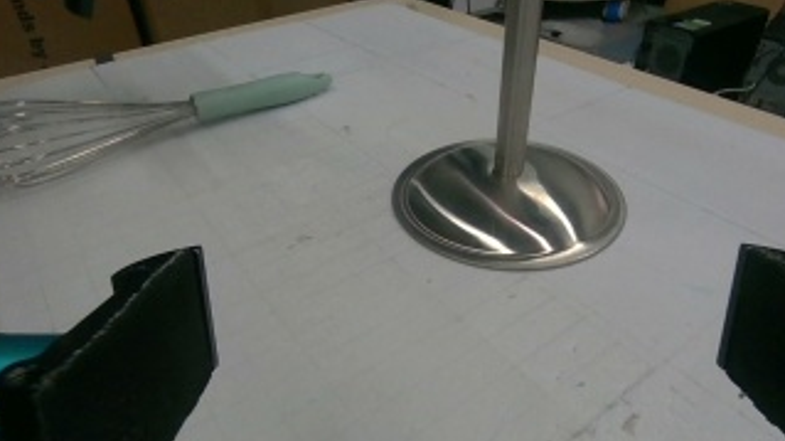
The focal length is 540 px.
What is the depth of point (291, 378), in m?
0.237
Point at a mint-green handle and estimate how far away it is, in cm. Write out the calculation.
Pixel: (284, 89)
Endpoints: (195, 109), (329, 78)
Size in pixels = √((329 - 195)² + (109 - 78)²) = 138 px
Physical size ≈ 12.2 cm
Depth = focal length · physical size / size in pixels = 540 · 12.2 / 138 = 47.7 cm
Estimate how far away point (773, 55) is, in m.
1.454
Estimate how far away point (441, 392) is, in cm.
22.9
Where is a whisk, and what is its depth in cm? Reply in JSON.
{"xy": [18, 141], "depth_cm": 42.9}
